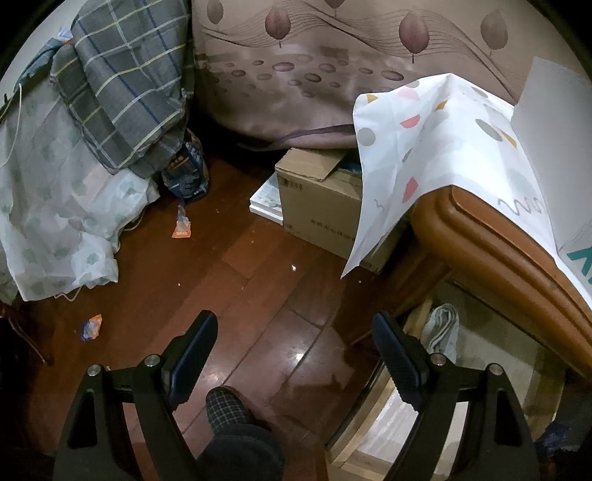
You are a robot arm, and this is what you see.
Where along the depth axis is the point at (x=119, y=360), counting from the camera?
It's roughly 0.473 metres from the lens.

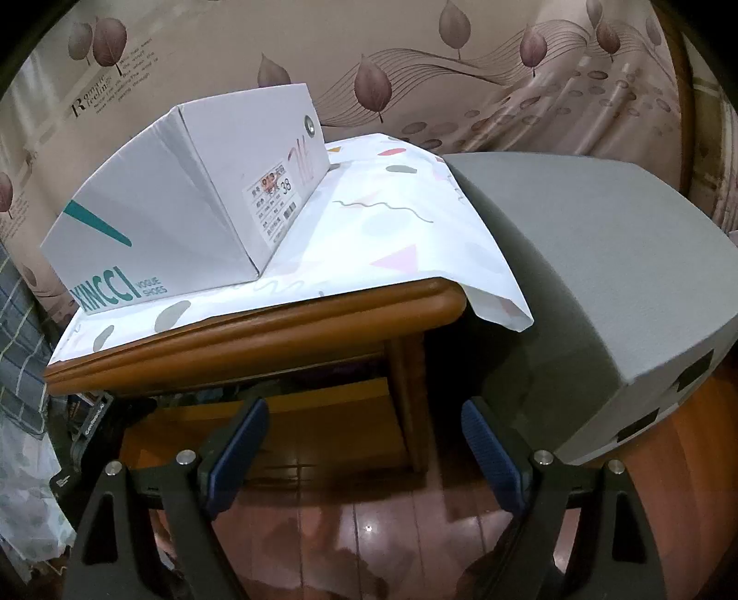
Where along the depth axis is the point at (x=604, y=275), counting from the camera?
It's roughly 0.147 metres from the lens.

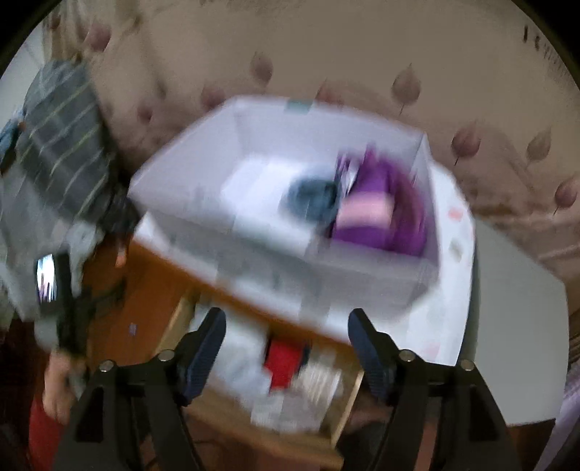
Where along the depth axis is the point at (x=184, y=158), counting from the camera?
It's roughly 0.252 metres from the lens.

